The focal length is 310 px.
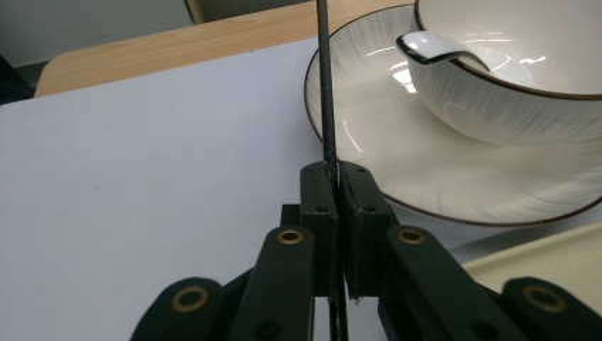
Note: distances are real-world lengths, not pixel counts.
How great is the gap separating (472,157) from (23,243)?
0.27 metres

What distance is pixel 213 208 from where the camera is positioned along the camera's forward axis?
0.18 metres

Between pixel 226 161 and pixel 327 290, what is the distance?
138 millimetres

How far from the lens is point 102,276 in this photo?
0.529 feet

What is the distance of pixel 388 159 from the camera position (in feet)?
0.60

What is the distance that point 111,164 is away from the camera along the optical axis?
20.4 centimetres

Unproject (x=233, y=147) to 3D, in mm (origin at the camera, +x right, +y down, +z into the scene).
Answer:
(-44, -15, 206)

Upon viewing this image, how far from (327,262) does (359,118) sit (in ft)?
0.46

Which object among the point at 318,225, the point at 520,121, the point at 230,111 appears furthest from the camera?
the point at 230,111

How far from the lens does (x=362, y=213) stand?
0.07 metres

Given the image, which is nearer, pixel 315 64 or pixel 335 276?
pixel 335 276

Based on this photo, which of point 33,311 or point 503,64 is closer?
point 33,311

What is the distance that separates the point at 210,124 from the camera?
21.8 cm

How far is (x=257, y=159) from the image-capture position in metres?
0.20

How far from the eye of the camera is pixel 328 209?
77mm

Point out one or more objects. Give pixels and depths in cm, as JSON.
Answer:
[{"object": "chopstick", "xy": [325, 91], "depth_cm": 13.3}, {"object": "plate", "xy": [426, 185], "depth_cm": 17.1}]

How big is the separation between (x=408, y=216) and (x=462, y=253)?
1.25 inches

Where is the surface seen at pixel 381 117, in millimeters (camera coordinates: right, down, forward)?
(54, -35, 202)
